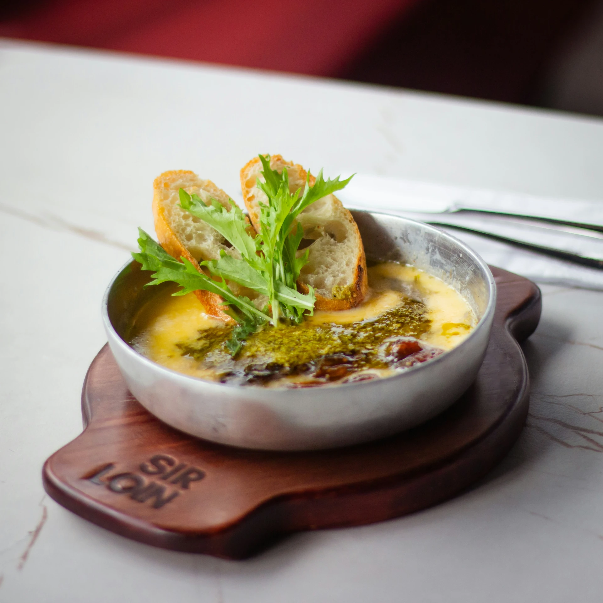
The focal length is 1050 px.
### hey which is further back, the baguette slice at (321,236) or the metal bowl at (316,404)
the baguette slice

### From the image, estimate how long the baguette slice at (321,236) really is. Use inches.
3.4 in

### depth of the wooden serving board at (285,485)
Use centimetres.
39.2 cm

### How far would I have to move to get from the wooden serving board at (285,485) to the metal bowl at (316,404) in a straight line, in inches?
1.3 in

